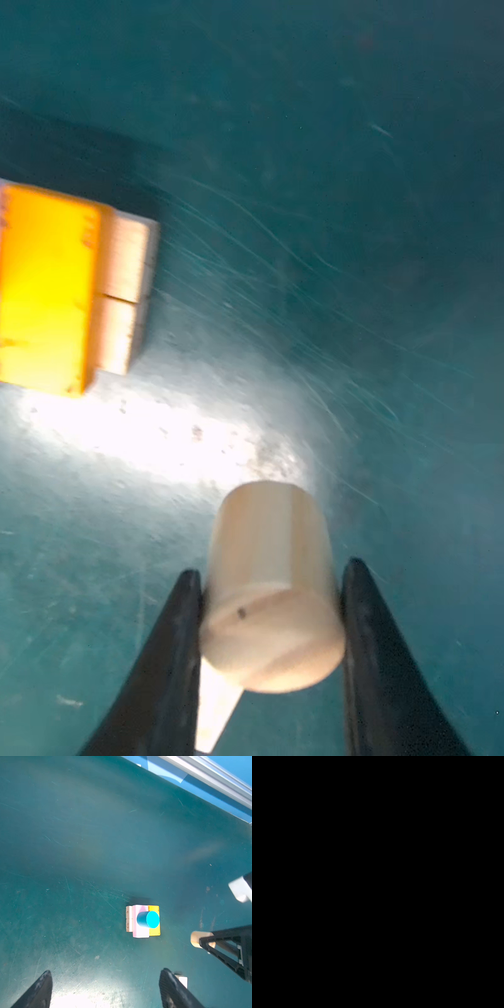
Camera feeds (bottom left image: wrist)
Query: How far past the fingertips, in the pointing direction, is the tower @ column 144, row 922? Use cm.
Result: About 14.8 centimetres.
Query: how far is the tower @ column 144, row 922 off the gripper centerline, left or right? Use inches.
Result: I'd say 2.8 inches to the right.
